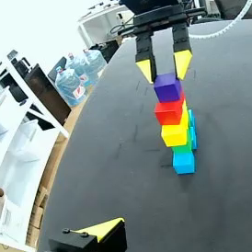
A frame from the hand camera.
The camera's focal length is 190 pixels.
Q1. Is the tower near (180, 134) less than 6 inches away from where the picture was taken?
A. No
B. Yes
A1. A

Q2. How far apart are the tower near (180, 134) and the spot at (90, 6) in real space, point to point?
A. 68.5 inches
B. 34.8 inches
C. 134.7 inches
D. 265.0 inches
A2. C

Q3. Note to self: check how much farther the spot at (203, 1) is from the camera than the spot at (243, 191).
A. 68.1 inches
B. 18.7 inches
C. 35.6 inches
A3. A

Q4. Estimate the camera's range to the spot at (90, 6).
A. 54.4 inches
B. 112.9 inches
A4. B

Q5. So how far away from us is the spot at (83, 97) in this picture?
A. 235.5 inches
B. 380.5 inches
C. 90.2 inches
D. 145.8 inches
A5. C

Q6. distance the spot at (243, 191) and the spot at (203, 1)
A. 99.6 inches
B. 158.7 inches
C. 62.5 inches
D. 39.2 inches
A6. A

